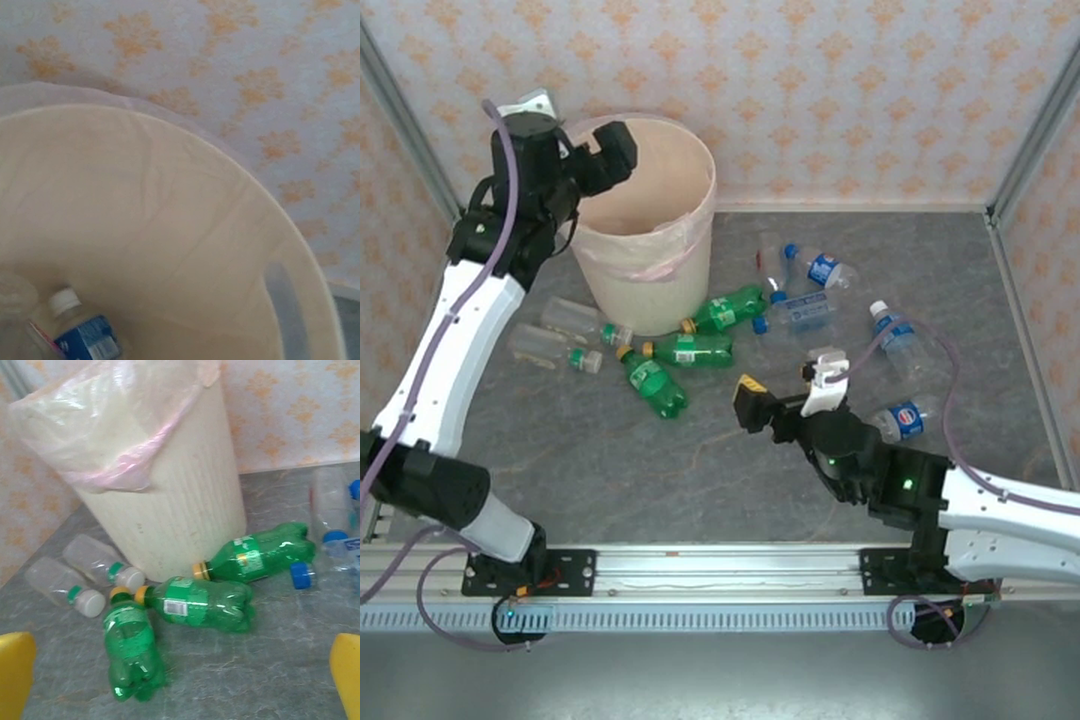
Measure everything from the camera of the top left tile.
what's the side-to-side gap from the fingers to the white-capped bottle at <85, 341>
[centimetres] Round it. 10 centimetres to the left
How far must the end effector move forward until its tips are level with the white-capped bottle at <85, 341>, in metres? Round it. ~0.22 metres
